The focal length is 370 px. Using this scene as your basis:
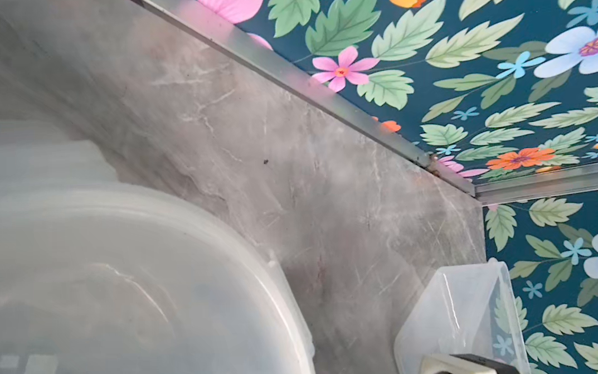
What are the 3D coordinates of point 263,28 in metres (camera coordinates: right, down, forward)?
(-0.027, -0.106, 0.282)

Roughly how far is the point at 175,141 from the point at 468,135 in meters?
0.39

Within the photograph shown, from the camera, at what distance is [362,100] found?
383mm

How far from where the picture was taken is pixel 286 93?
273 millimetres

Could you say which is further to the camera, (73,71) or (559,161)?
(559,161)

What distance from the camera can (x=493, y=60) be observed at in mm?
346

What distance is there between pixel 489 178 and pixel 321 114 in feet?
1.41

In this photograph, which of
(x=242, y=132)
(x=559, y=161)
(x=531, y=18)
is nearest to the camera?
(x=242, y=132)

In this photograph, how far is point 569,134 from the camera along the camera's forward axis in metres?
0.49

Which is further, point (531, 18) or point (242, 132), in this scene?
point (531, 18)

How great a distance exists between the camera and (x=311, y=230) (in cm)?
26.8

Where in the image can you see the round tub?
[27, 323]

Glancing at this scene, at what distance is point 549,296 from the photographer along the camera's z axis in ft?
2.05

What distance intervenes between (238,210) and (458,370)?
0.454 feet

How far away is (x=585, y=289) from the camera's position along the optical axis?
597mm

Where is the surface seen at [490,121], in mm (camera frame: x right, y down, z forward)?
(221, -68, 453)

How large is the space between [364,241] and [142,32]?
0.715 feet

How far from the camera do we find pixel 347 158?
32.0cm
